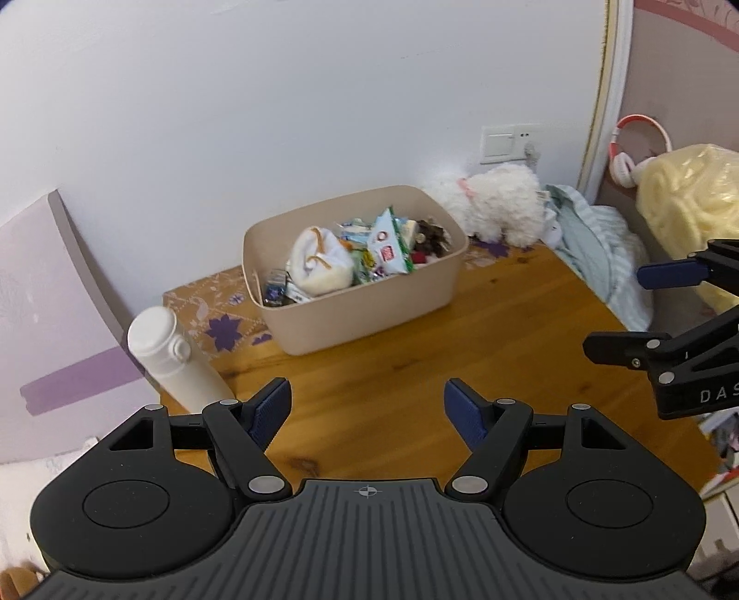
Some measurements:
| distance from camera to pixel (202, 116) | 44 centimeters |
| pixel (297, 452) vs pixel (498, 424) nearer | pixel (498, 424) |
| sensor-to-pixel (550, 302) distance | 55 centimeters |
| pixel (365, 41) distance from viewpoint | 44 centimeters |
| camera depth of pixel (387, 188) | 59 centimeters |
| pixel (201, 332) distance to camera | 55 centimeters |
